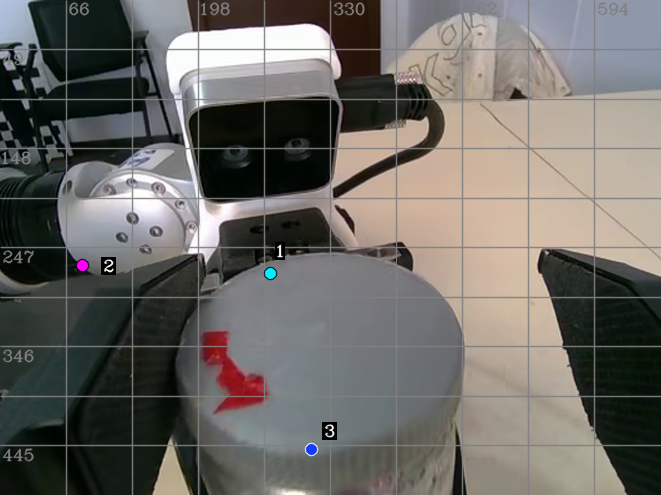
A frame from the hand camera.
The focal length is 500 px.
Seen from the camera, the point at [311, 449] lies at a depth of 6.7 cm.
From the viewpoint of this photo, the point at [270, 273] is 9.5 cm away.
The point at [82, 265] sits 24.5 cm from the camera.
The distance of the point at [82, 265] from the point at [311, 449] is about 21.6 cm.
